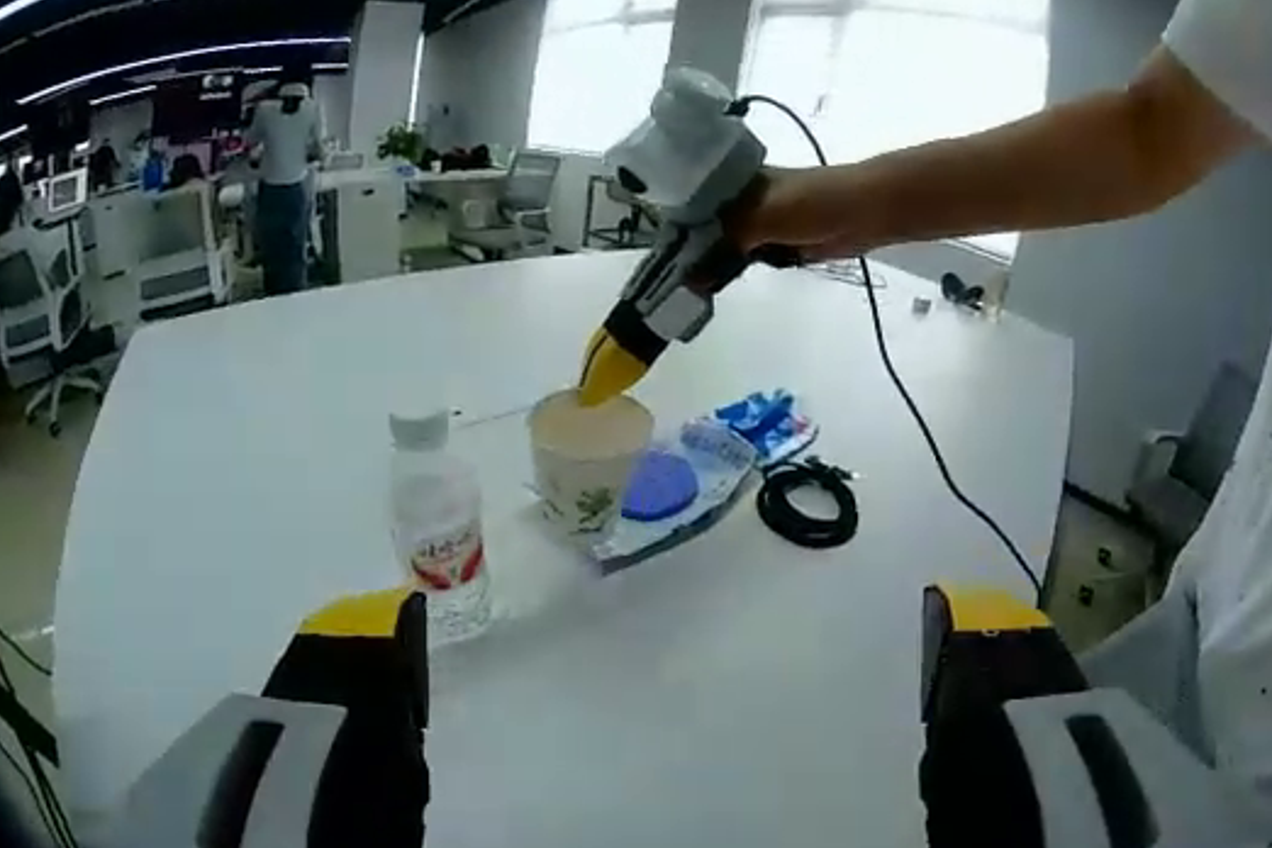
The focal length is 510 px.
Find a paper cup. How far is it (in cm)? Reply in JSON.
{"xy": [588, 449], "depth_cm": 27.5}
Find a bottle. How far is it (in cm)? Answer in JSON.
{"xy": [434, 495], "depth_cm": 24.2}
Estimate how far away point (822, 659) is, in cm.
32.4
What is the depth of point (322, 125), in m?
2.004
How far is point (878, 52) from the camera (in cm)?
216.5
